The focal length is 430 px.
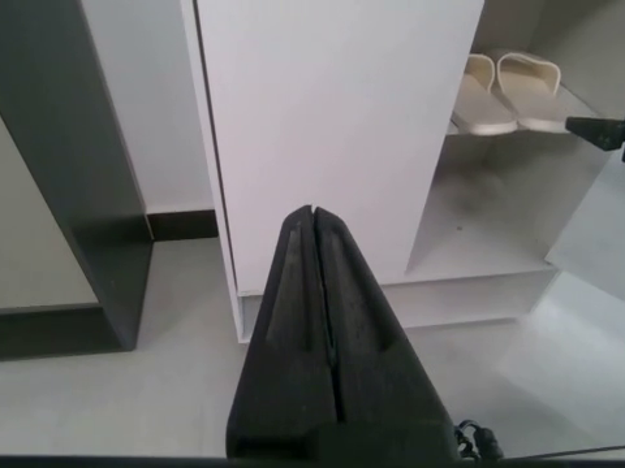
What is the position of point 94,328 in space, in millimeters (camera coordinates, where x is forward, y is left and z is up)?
(804, 428, -186)

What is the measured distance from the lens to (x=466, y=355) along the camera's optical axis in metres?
0.857

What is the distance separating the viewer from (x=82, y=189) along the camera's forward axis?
65.6 centimetres

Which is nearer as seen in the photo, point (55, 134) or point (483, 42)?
point (55, 134)

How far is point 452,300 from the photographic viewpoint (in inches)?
34.15

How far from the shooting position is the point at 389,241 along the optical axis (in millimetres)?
695

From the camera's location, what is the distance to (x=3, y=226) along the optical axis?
57.3 cm

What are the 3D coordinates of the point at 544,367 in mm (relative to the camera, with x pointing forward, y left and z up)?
(852, -447, -258)

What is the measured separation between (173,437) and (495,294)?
26.54 inches

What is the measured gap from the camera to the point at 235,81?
1.570 ft

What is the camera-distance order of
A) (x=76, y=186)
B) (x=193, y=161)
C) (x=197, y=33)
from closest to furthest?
(x=197, y=33) < (x=76, y=186) < (x=193, y=161)

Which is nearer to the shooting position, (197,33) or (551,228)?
(197,33)

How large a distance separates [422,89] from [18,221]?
56.8 cm

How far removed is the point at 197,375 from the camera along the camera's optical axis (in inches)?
31.00

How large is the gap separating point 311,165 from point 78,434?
610 mm

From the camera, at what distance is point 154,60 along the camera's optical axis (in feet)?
2.520

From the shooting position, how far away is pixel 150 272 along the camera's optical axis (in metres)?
0.973

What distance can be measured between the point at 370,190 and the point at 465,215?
0.341 metres

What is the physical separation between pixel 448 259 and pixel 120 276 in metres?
0.614

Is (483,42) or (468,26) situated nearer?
(468,26)

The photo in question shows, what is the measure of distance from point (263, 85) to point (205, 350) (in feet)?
1.799

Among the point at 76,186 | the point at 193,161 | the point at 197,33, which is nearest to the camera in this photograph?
the point at 197,33

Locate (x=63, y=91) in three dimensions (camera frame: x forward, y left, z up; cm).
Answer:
(60.9, 37.1, 21.3)
